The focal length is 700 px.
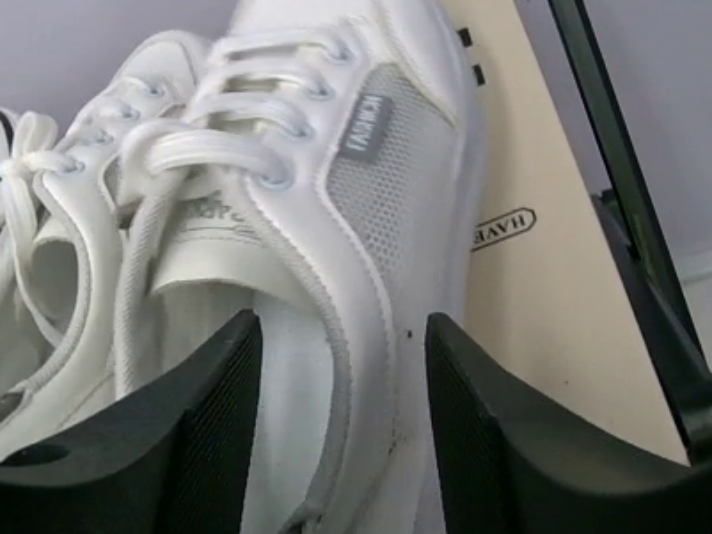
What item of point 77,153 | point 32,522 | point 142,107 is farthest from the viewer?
point 142,107

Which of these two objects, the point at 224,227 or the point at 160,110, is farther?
the point at 160,110

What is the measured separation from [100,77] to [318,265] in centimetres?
35.8

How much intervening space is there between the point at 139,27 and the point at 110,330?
11.13 inches

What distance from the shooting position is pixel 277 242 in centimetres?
15.3

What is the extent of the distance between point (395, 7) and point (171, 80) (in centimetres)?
10.8

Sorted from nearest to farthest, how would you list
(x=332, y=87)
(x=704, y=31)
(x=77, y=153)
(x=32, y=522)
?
(x=32, y=522) < (x=332, y=87) < (x=77, y=153) < (x=704, y=31)

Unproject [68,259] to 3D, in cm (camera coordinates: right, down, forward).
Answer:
(-9.5, -0.2, 22.8)

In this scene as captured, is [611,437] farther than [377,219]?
No

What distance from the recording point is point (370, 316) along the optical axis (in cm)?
15.2

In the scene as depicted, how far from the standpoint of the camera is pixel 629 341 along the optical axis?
197mm

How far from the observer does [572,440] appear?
0.082 meters

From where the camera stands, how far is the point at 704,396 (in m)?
0.186

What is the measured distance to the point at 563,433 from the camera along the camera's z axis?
8.5 cm

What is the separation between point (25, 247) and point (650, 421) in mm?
191

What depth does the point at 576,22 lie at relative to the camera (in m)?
0.303

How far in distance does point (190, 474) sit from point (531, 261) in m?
0.158

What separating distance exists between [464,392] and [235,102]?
110 millimetres

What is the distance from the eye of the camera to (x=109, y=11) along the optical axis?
411mm

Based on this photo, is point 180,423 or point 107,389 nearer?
point 180,423

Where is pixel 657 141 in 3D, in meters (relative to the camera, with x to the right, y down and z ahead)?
(0.232, -0.097, 0.532)

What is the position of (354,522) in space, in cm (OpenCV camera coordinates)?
(0.0, 5.3, 14.5)

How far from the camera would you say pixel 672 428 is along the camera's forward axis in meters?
0.182
